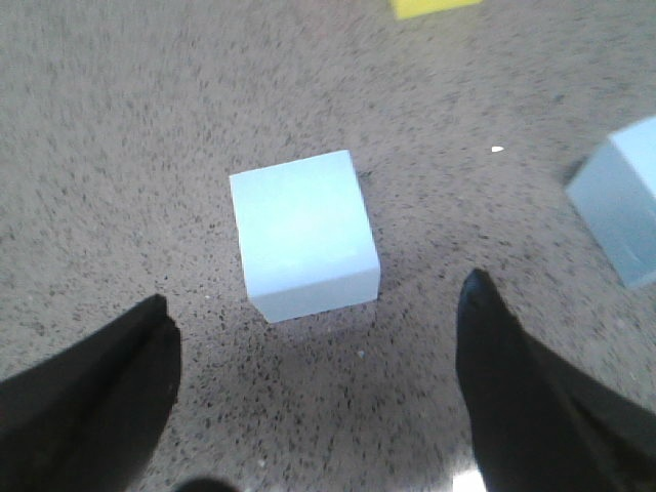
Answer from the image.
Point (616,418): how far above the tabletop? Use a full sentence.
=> Relative to the tabletop, the height of point (616,418) is 18.5 centimetres.
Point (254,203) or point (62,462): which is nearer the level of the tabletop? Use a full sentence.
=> Of point (254,203) and point (62,462), point (254,203) is lower.
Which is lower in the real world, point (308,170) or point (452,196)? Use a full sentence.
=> Of point (308,170) and point (452,196), point (452,196) is lower.
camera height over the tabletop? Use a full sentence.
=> The lens's height over the tabletop is 26.2 centimetres.
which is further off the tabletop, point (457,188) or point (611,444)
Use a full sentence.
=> Of point (457,188) and point (611,444), point (611,444) is higher.
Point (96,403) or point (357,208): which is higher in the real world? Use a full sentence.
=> Of point (96,403) and point (357,208), point (96,403) is higher.
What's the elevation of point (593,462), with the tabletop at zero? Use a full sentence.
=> Measured up from the tabletop, point (593,462) is at 18.7 centimetres.
